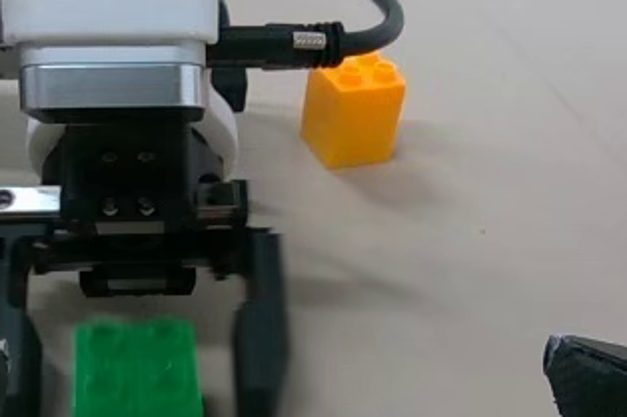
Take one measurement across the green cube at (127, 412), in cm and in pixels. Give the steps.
Actual size ≈ 3.2 cm
Edges: (72, 414), (202, 411)
Size in pixels = sqrt((202 - 72)^2 + (414 - 411)^2) = 130 px
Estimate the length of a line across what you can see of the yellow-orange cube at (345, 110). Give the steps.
Actual size ≈ 4.2 cm
Edges: (304, 110), (400, 110)
Size in pixels = 400 - 304 = 96 px
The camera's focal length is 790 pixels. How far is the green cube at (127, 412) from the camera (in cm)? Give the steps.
Depth = focal length * actual size / size in pixels = 790 * 3.2 / 130 = 19.4 cm
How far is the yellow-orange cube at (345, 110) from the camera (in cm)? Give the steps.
Depth = focal length * actual size / size in pixels = 790 * 4.2 / 96 = 34.6 cm
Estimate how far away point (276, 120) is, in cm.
37.6
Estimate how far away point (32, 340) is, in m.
0.23
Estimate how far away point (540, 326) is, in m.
0.29
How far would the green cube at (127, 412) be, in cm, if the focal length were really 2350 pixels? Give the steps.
Depth = focal length * actual size / size in pixels = 2350 * 3.2 / 130 = 57.8 cm
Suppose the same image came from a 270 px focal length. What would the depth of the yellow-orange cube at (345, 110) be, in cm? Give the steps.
Depth = focal length * actual size / size in pixels = 270 * 4.2 / 96 = 11.8 cm
